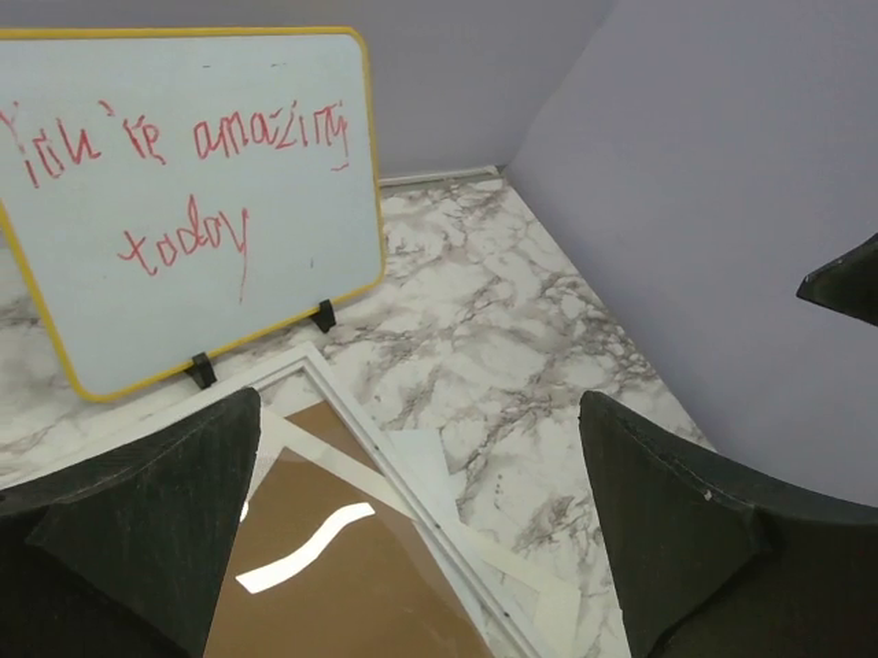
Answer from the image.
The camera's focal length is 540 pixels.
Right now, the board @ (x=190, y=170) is 407 mm from the gripper tips.
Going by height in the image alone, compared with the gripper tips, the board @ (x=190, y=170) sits higher.
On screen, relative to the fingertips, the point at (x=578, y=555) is lower.
